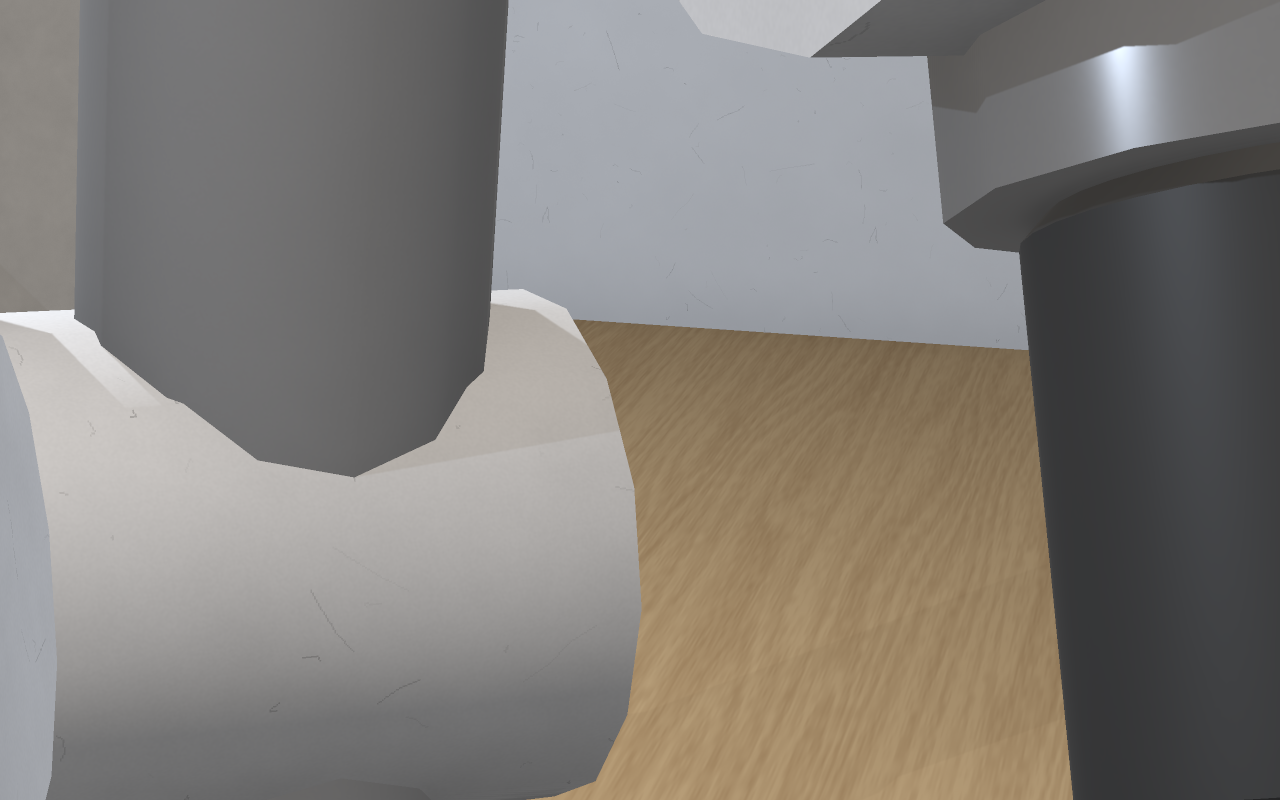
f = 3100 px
[INFO] farther one between pixel (x=482, y=66) and pixel (x=1053, y=450): Pixel (x=482, y=66).
[INFO] farther one between pixel (x=513, y=751) and pixel (x=1171, y=616): Pixel (x=513, y=751).
[INFO] farther one between pixel (x=562, y=778) and pixel (x=1266, y=145): Pixel (x=562, y=778).
[INFO] pixel (x=1279, y=209) camera distance: 28.2 centimetres.
[INFO] distance from pixel (x=1266, y=145) to pixel (x=1053, y=450): 3.8 centimetres.
[INFO] 3D dist pixel (x=1279, y=209) to pixel (x=482, y=66): 33.2 centimetres.
